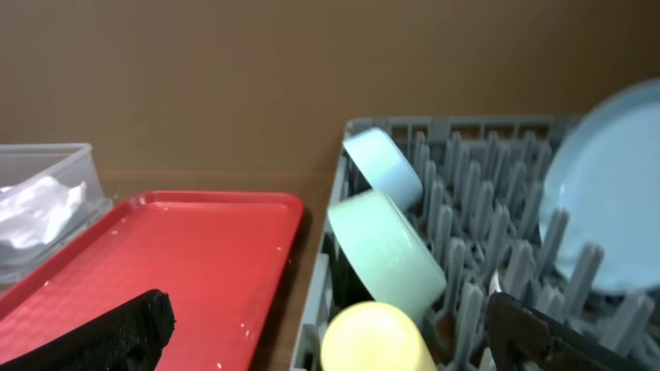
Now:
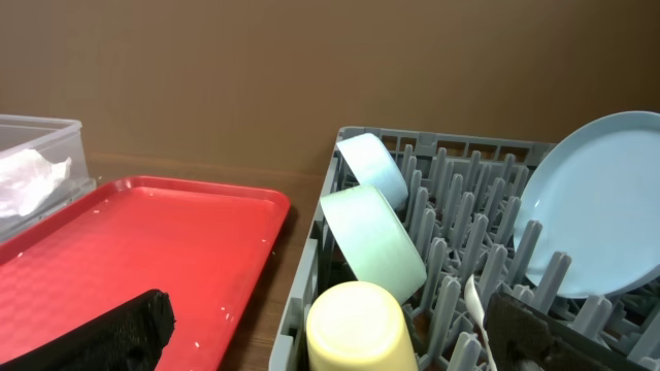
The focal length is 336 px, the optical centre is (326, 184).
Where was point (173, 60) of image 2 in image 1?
[173, 71]
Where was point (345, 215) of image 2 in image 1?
[354, 229]
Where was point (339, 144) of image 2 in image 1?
[346, 144]
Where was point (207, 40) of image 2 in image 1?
[204, 47]
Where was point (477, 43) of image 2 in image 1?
[485, 18]
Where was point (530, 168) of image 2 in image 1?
[553, 146]
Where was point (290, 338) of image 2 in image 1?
[304, 370]
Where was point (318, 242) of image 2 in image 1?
[329, 257]
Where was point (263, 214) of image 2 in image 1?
[277, 220]
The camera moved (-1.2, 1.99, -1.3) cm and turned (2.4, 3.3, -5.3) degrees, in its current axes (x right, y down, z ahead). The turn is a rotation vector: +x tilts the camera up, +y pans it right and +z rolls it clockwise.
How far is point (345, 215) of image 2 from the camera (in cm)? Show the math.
Match in image 1: (354, 229)
Lens distortion: small
Corrected for the turn = (354, 229) rotated by (-2.4, -3.3, 5.3) degrees = (330, 245)
Parallax in y = 245 − 215 = 30 px
Pixels from centre = 245 − 184 = 61 px
Depth = (focal length × move down − pixels from centre × move ahead) / parallax = (336 × 1.99 − 61 × (-1.3)) / 30 = (668.64 − (-79.3)) / 30 = 747.94 / 30 = 24.9 cm
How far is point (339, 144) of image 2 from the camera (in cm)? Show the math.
Match in image 1: (346, 144)
Lens distortion: small
Corrected for the turn = (346, 144) rotated by (-2.4, -3.3, 5.3) degrees = (330, 159)
Parallax in y = 159 − 144 = 15 px
Pixels from centre = 159 − 184 = -25 px
Depth = (focal length × move down − pixels from centre × move ahead) / parallax = (336 × 1.99 − (-25) × (-1.3)) / 15 = (668.64 − 32.5) / 15 = 636.14 / 15 = 42.4 cm
